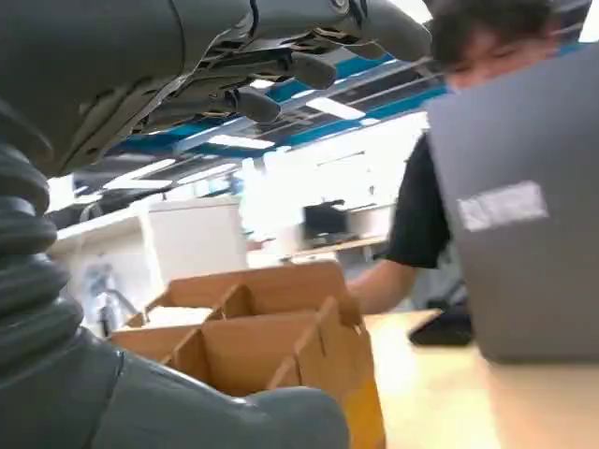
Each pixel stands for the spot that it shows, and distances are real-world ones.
distance from pixel column 436, row 119 to pixel column 502, row 349 is roughly 0.230 meters
Measured in 3D, the distance from pixel column 445, row 172 to pixel column 518, row 86 is 0.096 meters.
The distance between the camera and pixel column 445, row 172 comes out to 0.382 meters.
The camera sees pixel column 518, row 86 at a depth of 0.335 meters.
